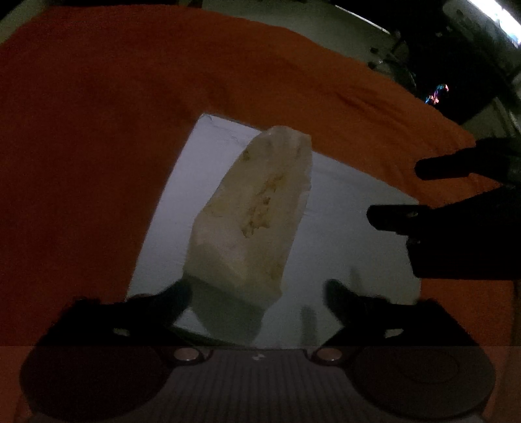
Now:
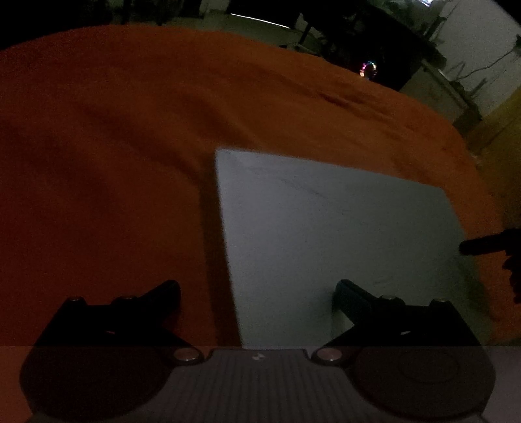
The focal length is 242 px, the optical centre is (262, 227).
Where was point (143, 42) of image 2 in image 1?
[209, 26]
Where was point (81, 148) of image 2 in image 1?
[139, 95]
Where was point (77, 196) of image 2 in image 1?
[127, 120]
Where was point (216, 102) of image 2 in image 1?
[235, 83]
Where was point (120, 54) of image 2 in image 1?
[187, 34]
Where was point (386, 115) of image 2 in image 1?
[404, 127]
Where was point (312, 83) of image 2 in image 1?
[335, 83]
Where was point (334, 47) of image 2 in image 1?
[419, 63]
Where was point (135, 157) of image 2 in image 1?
[166, 107]
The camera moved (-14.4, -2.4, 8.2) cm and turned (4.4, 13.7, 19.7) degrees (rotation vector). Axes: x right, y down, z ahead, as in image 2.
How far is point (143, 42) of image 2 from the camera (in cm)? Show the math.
Match in image 1: (209, 26)
Lens distortion: too large to triangulate
Depth ≈ 27.2 cm
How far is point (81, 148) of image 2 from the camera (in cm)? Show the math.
Match in image 1: (139, 95)
Lens distortion: too large to triangulate
Depth ≈ 16.2 cm
